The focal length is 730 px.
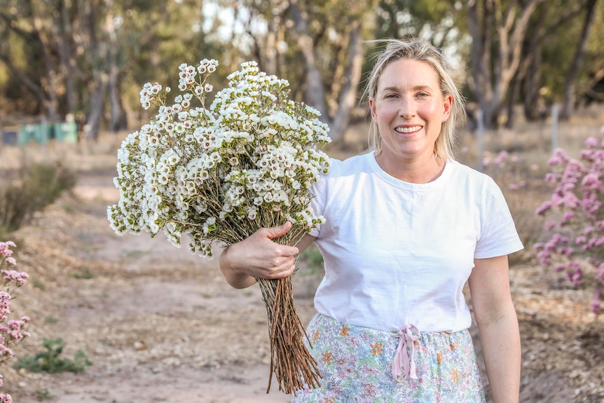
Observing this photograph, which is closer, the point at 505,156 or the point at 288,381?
the point at 288,381

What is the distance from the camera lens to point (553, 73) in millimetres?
29750

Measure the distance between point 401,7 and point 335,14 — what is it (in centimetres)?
628

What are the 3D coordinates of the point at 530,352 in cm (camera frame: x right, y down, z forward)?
(148, 98, 470)

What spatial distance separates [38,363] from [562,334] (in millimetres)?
3657

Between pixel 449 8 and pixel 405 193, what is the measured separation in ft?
76.0

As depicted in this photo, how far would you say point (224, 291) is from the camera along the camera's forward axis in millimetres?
7758

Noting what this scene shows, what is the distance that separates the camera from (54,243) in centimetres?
940

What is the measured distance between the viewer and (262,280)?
2002mm

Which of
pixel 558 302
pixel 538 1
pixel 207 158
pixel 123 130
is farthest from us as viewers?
pixel 123 130

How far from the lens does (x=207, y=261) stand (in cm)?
954

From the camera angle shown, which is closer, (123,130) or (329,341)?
(329,341)

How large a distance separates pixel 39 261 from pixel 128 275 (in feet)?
3.23

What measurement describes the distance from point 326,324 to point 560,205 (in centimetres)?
340

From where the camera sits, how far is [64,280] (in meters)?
7.80

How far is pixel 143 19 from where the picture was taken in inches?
1358

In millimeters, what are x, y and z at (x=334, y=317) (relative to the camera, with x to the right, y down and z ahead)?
(91, 325, 2033)

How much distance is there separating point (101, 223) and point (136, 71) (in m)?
24.7

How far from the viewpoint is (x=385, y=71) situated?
6.64ft

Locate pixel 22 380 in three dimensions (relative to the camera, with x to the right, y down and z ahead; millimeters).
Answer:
(-1825, 1168, 4754)

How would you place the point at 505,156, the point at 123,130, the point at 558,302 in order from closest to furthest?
the point at 558,302 < the point at 505,156 < the point at 123,130

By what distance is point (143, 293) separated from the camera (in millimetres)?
7559

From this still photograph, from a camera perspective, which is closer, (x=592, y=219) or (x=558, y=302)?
(x=592, y=219)
